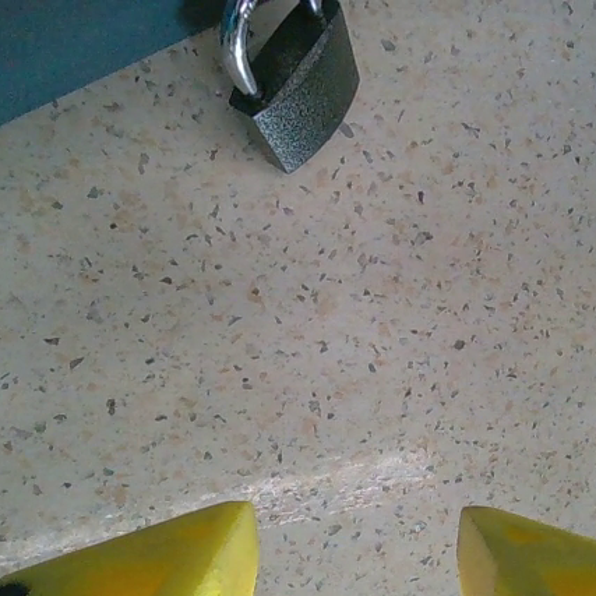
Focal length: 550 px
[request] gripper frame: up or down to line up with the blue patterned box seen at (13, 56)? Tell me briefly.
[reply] Move the gripper up.
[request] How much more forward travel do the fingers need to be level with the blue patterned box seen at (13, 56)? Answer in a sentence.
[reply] Along the tool axis, the blue patterned box seen at (13, 56) sits beyond the tool tip by 2.8 centimeters.
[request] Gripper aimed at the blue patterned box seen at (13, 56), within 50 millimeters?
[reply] Nope.
